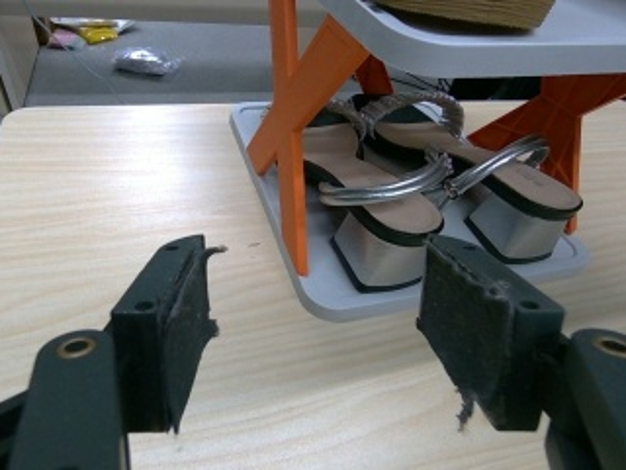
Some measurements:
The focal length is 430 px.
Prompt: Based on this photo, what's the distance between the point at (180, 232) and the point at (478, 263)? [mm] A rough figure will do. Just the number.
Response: 250

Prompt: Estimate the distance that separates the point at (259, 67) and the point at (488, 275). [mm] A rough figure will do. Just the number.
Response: 2206

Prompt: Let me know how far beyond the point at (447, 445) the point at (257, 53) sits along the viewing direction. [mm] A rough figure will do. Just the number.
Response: 1985

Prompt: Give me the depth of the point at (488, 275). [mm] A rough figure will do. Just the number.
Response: 85

